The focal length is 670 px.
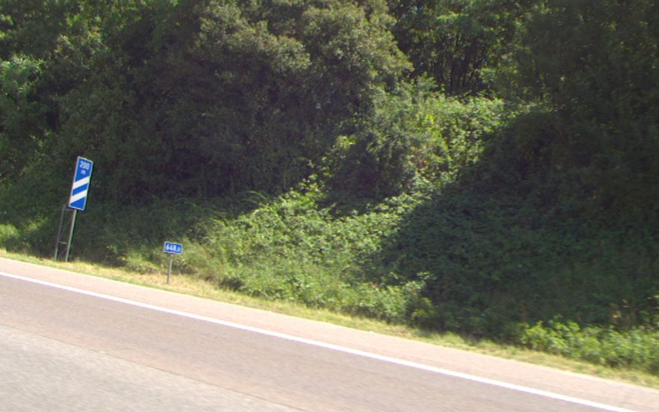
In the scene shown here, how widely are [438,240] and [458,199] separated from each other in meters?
2.64

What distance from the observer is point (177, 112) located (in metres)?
23.3

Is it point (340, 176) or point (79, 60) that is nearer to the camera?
point (340, 176)

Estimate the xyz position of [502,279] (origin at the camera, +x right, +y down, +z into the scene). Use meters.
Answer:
(4.09, 1.69, 16.08)

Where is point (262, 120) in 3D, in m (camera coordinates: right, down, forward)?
(-2.38, -2.85, 23.60)

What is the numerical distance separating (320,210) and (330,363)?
1212 cm

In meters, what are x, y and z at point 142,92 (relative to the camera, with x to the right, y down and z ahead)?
(-7.12, -4.11, 25.38)

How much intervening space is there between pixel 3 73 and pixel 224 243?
13683 mm

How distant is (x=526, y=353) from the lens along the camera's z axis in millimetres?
12938

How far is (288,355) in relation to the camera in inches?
351

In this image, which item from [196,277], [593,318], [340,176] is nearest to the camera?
[593,318]

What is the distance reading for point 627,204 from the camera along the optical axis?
17203 millimetres

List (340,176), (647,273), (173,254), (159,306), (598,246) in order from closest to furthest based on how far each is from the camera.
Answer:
(159,306) → (647,273) → (598,246) → (173,254) → (340,176)

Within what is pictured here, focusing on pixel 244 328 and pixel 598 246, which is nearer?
pixel 244 328

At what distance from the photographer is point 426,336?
13446mm

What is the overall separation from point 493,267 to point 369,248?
3.34 metres

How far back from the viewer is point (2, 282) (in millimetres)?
12985

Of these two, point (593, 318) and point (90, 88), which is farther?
point (90, 88)

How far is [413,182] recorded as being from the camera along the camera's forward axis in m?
20.6

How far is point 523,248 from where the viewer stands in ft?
55.4

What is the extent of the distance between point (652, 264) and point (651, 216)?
4.79 feet

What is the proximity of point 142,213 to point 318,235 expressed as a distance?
732cm

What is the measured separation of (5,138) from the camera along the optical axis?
91.9 feet
